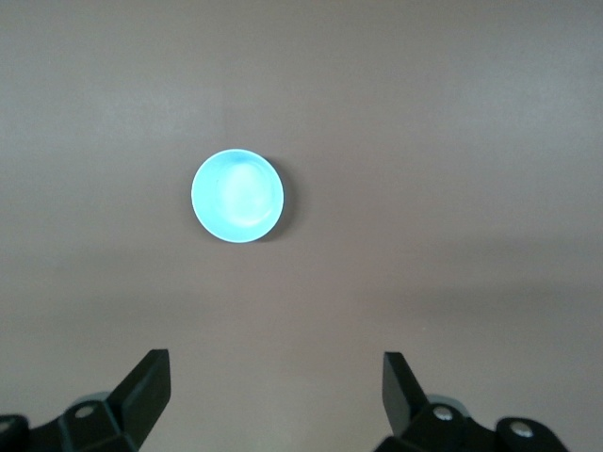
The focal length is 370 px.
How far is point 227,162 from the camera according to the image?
0.49 meters

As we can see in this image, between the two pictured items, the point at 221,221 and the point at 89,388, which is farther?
the point at 89,388

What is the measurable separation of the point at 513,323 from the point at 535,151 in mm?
238

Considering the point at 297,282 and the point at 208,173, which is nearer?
the point at 208,173

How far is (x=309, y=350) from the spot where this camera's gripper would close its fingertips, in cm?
39.7

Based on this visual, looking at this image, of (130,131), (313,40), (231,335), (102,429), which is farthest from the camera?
(231,335)

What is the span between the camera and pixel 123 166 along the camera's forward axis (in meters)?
0.52

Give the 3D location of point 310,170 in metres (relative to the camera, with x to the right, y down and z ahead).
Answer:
(0.009, -0.077, 0.499)

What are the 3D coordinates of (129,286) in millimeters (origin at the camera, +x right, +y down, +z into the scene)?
(-263, 89, 547)

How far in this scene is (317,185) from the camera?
1.646 ft

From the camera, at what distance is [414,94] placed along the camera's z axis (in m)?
0.47

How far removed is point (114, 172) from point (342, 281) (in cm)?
36.2

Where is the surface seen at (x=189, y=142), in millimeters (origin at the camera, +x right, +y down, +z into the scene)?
(-159, -118, 506)

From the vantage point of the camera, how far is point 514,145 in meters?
0.47

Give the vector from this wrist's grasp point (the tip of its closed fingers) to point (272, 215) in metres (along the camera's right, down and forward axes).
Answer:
(-0.031, -0.076, 0.331)

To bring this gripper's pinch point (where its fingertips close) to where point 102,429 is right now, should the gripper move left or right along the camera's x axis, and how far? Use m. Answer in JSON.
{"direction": "left", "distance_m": 0.044}

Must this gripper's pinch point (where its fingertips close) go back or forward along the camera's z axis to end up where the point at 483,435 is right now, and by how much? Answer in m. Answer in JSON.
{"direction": "back", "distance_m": 0.062}

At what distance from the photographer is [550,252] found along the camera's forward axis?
1.610ft

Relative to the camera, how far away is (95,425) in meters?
0.10

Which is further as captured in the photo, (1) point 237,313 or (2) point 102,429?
(1) point 237,313

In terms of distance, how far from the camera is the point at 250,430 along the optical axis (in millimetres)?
570

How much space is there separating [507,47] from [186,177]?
455 millimetres

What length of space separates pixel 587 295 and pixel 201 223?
54.6 cm

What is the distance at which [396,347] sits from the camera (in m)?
0.53

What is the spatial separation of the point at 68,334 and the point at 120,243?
178 mm

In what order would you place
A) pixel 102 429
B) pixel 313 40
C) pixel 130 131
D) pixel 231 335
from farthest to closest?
pixel 231 335 → pixel 130 131 → pixel 313 40 → pixel 102 429

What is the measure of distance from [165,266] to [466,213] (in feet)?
1.43
